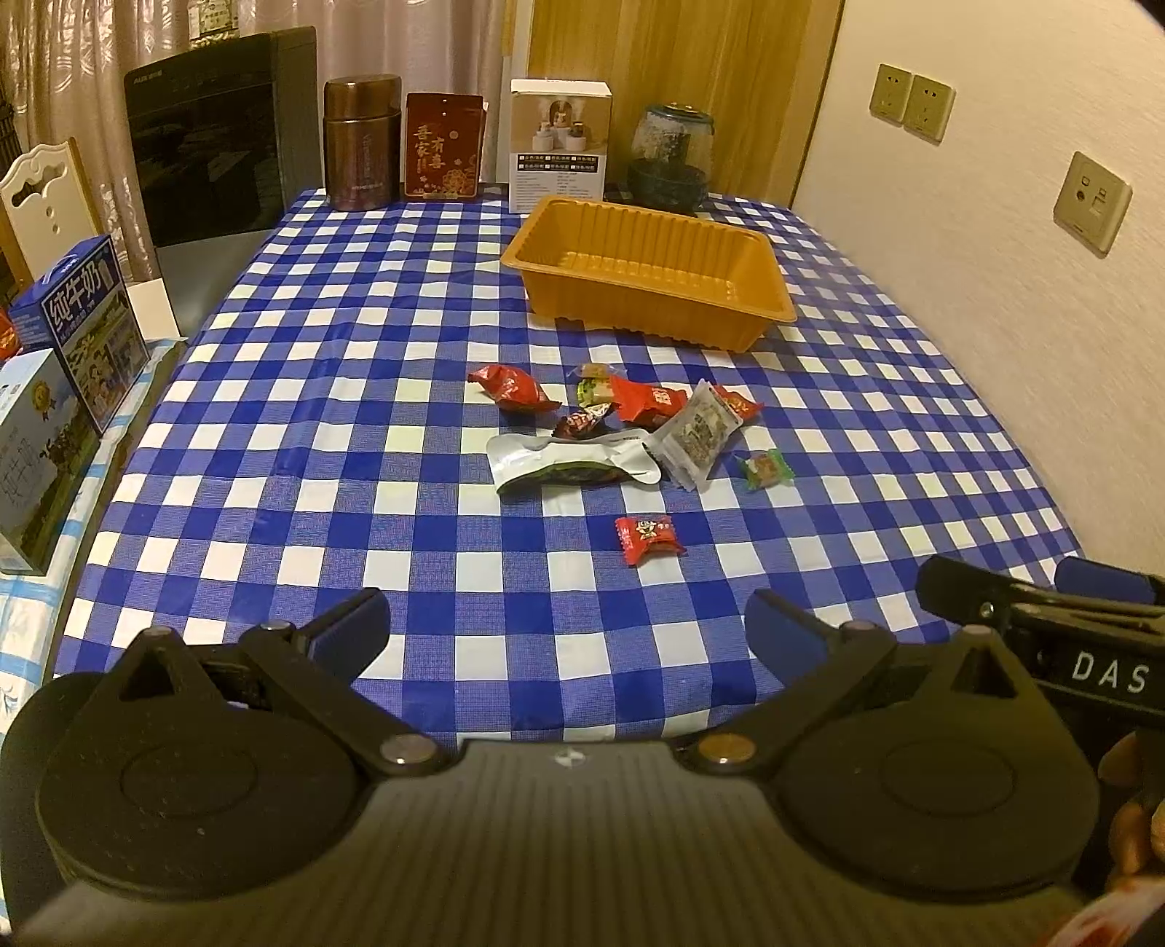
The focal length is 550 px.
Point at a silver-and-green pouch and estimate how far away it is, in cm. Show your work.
Pixel: (569, 466)
Endpoints: (488, 464), (650, 455)
Size in the image = √((650 − 488)² + (464 − 455)²) = 162 px
Physical size ≈ 11.1 cm
Depth = focal length × physical size ÷ size in the image = 550 × 11.1 ÷ 162 = 37.7 cm
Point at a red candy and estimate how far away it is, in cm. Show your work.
Pixel: (647, 536)
Endpoints: (620, 544), (674, 528)
Size in the image = √((674 − 620)² + (544 − 528)²) = 56 px
Physical size ≈ 3.6 cm
Depth = focal length × physical size ÷ size in the image = 550 × 3.6 ÷ 56 = 35.4 cm
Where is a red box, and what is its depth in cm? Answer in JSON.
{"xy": [445, 146], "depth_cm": 65.3}
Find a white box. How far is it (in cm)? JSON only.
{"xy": [559, 146], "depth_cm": 64.7}
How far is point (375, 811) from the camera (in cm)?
4.8
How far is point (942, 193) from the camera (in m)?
0.531
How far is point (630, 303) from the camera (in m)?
0.483
